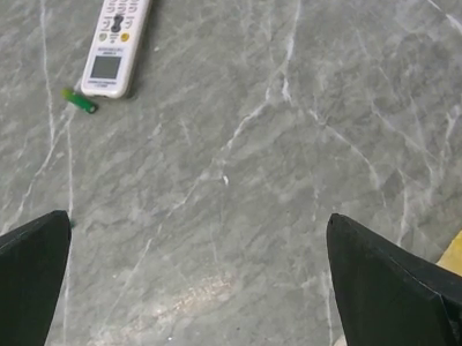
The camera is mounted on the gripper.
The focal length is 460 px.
Where would you grab the green battery at (79, 100), its left or right side, to pull it in toward the middle of the image? -> Right.
Turned upside down, would this picture show the green battery at (79, 100) on the gripper's right? -> Yes.
To get the white remote control at (109, 66) centred in the shot as soon as possible, should the camera turn left or right? -> Left.
To grab the white remote control at (109, 66), should the gripper move toward the right or left side of the image? -> Left.
